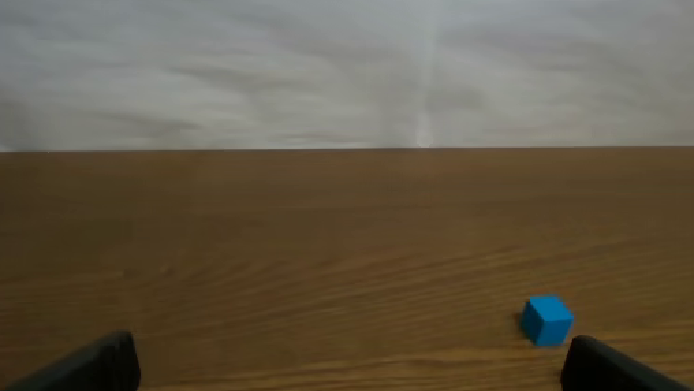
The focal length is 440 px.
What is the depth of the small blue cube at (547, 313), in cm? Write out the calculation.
Real size ≈ 3.8 cm
Endpoints: (547, 295), (547, 345)
Apparent size = 345 − 295 = 50 px
Distance = focal length × real size / apparent size = 440 × 3.8 / 50 = 33.4 cm
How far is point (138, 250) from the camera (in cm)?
41.0
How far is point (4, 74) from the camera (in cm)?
52.2
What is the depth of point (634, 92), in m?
0.704
